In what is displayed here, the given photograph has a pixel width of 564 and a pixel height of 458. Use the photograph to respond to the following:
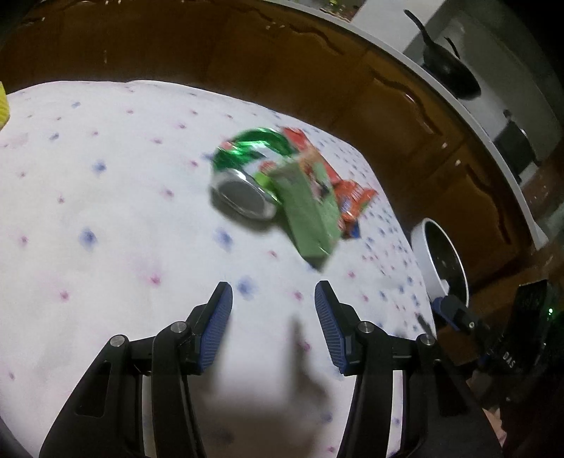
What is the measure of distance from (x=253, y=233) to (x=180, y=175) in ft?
0.292

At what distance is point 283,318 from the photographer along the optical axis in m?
0.160

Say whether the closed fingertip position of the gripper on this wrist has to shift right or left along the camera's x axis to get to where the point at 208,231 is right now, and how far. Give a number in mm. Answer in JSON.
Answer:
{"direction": "left", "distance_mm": 51}

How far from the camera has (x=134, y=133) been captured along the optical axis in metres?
0.189

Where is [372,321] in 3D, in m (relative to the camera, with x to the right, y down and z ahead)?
(0.105, 0.092, 0.195)

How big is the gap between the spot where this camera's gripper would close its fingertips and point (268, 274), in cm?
4.5

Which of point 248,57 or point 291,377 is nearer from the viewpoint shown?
point 291,377

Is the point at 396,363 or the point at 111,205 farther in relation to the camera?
the point at 111,205

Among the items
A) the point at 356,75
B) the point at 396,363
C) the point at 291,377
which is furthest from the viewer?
the point at 356,75

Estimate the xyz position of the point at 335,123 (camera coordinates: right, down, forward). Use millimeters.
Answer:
(250, -423, 748)

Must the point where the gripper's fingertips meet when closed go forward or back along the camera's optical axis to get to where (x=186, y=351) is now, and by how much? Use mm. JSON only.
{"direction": "back", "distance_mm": 64}

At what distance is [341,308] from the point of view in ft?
0.306

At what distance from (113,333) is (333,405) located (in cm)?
17.3

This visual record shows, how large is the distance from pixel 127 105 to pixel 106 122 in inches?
1.84

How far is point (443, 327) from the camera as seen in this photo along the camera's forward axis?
0.877 feet

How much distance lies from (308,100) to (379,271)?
2.639 ft

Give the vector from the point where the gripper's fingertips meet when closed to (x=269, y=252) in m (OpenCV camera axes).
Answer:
(-0.002, -0.017, 0.057)

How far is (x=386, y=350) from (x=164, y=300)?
132 mm

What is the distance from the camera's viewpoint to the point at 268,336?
0.483 ft

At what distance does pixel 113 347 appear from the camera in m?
0.059

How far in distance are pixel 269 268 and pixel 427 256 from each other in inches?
10.53

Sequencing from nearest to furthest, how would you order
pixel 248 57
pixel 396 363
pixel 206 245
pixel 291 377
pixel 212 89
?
pixel 396 363 → pixel 291 377 → pixel 206 245 → pixel 248 57 → pixel 212 89

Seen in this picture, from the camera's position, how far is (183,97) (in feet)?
0.856

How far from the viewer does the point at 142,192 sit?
16.2cm

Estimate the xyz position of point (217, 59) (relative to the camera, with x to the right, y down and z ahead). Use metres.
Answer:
(-0.334, -1.065, 1.000)

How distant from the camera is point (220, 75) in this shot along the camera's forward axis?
1044 millimetres

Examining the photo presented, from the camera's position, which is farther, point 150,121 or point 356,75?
point 356,75
